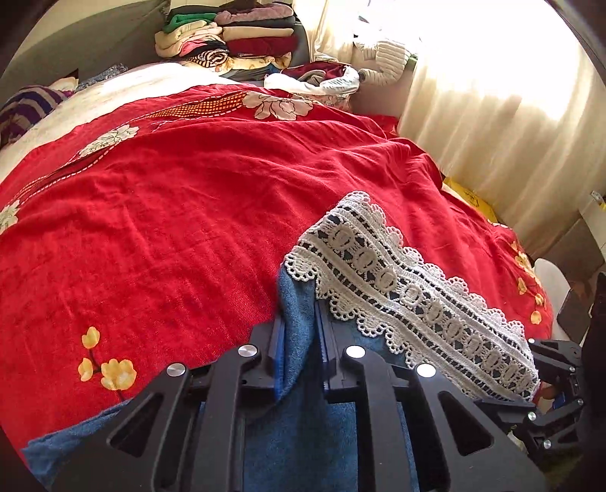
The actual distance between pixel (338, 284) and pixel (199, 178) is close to 15.3 cm.
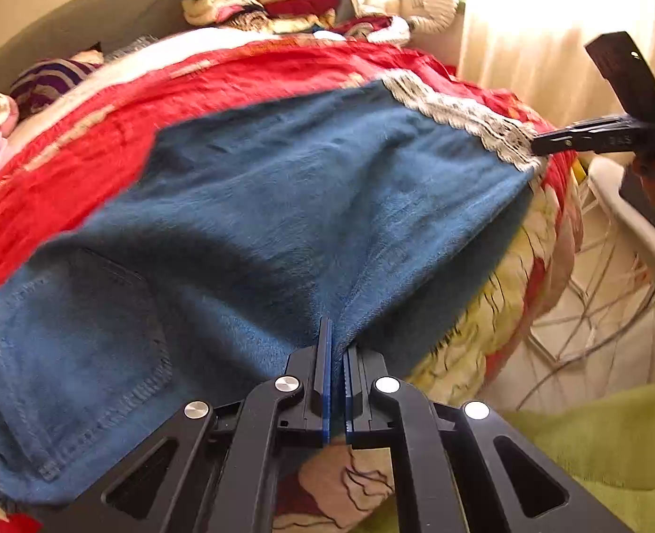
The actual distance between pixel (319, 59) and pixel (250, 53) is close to 14.9 cm.
